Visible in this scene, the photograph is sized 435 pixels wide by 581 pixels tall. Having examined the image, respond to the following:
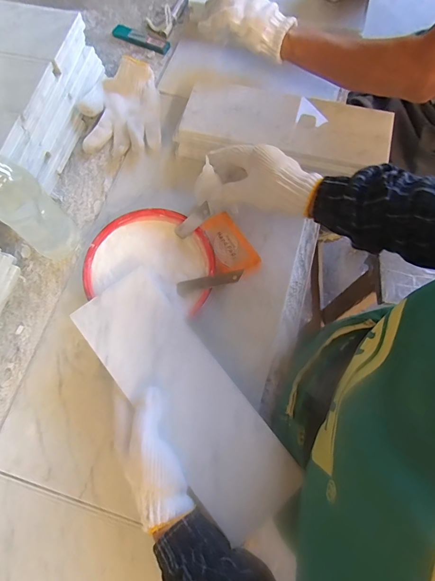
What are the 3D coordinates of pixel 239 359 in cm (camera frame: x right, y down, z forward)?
(2.9, 9.1, 44.4)

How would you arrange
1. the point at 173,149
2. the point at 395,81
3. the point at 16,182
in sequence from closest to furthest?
the point at 16,182
the point at 395,81
the point at 173,149

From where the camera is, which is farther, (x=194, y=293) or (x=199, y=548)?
(x=194, y=293)

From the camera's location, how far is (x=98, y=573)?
37.1cm

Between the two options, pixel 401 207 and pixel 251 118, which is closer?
pixel 401 207

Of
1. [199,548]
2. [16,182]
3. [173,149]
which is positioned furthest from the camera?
[173,149]

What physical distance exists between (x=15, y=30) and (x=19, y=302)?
40.1cm

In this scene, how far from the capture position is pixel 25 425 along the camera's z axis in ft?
1.364

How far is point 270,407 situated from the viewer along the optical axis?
425 millimetres

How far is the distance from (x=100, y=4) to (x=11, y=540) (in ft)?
2.908

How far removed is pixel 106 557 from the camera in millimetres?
376

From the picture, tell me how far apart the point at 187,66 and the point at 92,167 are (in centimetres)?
25.2

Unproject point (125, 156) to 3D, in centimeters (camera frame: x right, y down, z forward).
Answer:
(-14.7, -21.2, 53.0)

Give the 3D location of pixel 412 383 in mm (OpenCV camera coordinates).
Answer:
(129, 61, 220)

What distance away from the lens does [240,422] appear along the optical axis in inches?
14.64

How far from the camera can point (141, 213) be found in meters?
0.454

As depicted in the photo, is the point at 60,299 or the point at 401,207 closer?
the point at 401,207

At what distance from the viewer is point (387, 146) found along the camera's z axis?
0.467 m

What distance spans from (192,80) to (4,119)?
293 mm

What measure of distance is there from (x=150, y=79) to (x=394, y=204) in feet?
1.517

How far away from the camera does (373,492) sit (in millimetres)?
209

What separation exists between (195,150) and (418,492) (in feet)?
1.581

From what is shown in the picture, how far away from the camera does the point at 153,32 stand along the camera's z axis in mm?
609
